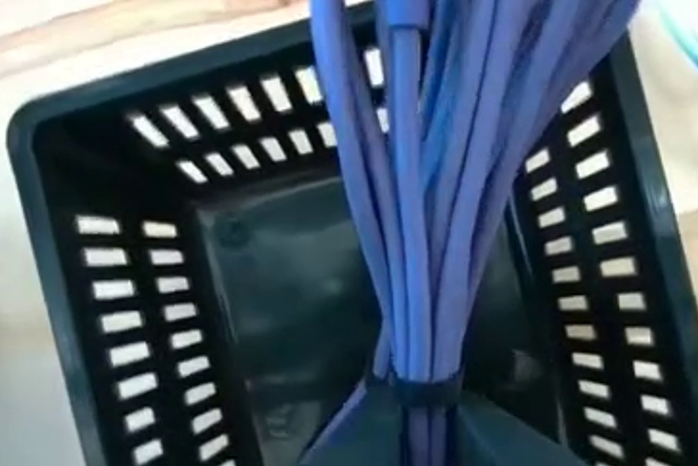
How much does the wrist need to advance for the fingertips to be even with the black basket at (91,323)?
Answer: 0.013 m
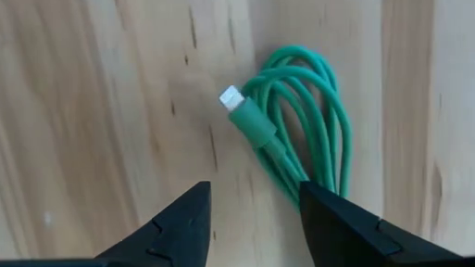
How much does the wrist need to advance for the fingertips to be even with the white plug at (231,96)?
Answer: 0.010 m
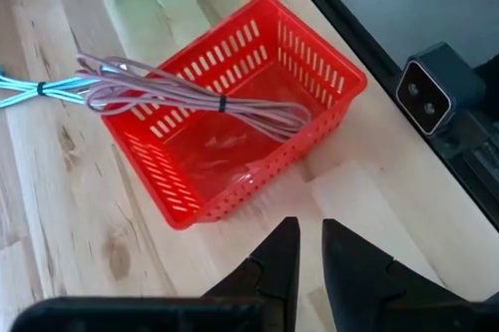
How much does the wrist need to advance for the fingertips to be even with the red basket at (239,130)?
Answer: 0.177 m
